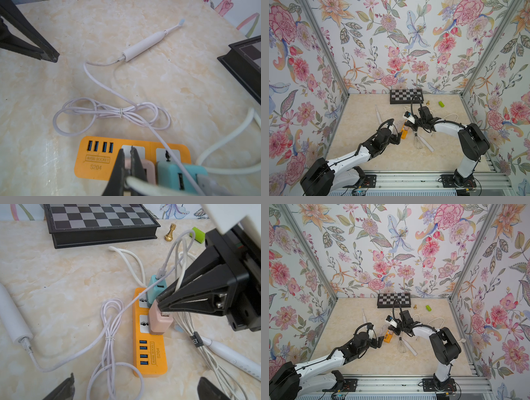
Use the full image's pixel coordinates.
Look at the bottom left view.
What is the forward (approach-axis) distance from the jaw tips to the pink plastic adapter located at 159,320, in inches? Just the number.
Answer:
4
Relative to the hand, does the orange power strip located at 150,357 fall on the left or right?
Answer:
right
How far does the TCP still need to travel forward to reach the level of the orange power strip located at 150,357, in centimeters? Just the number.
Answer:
8
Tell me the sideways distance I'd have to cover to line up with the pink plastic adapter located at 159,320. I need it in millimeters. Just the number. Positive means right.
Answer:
+33
